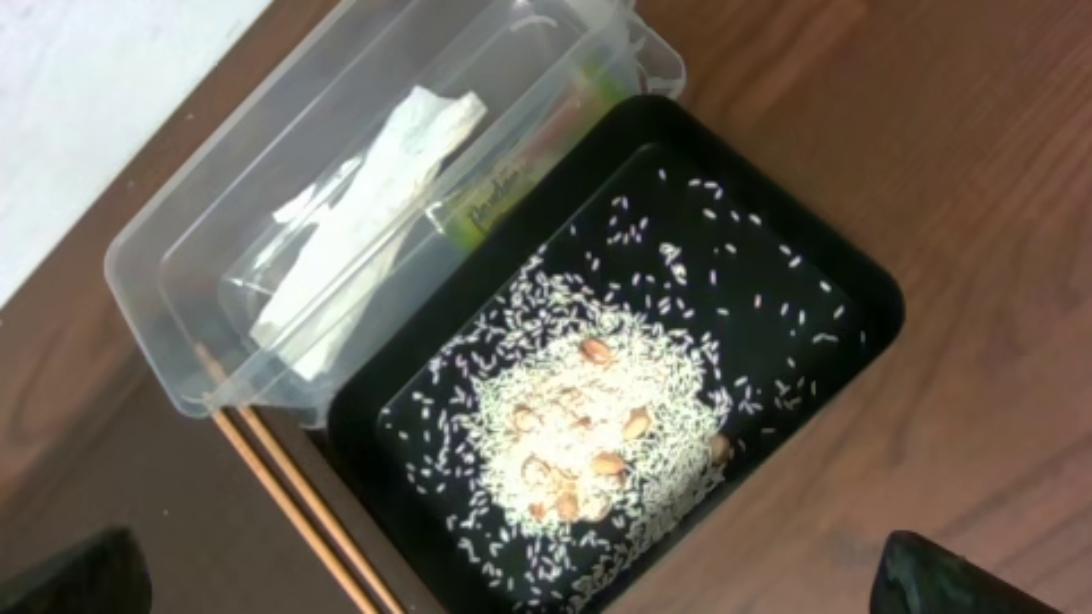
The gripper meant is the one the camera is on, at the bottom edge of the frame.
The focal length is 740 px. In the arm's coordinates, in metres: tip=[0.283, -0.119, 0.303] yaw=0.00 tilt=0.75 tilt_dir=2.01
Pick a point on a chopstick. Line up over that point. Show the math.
Chopstick: at (248, 454)
Spot straight below the gripper: (725, 525)
Offset right in the image ≈ -0.299 m
Offset up in the image ≈ 0.041 m
Image right, in the arm's axes = (cos(yaw), sin(yaw)) = (cos(0.00), sin(0.00)) = (1.000, 0.000)
Image up, in the arm's axes = (-sin(yaw), cos(yaw)) = (0.000, 1.000)
Move = offset right × image right + offset up × image up = -0.299 × (1.000, 0.000) + 0.041 × (0.000, 1.000) = (-0.299, 0.041) m
Goal = tip + move = (0.283, -0.119) + (-0.299, 0.041) = (-0.016, -0.078) m
Length of the move = √((-0.299)² + 0.041²) = 0.302 m
Lined up to begin with (within 0.02 m)? 0.302 ≥ 0.02, so no
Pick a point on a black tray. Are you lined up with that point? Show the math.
Black tray: at (803, 291)
Spot straight below the gripper: (725, 525)
Offset right in the image ≈ 0.047 m
Offset up in the image ≈ 0.119 m
Image right, in the arm's axes = (cos(yaw), sin(yaw)) = (cos(0.00), sin(0.00)) = (1.000, 0.000)
Image up, in the arm's axes = (-sin(yaw), cos(yaw)) = (0.000, 1.000)
Move = offset right × image right + offset up × image up = 0.047 × (1.000, 0.000) + 0.119 × (0.000, 1.000) = (0.047, 0.119) m
Goal = tip + move = (0.283, -0.119) + (0.047, 0.119) = (0.330, 0.000) m
Length of the move = √(0.047² + 0.119²) = 0.128 m
Lined up (within 0.02 m)? 0.128 ≥ 0.02, so no
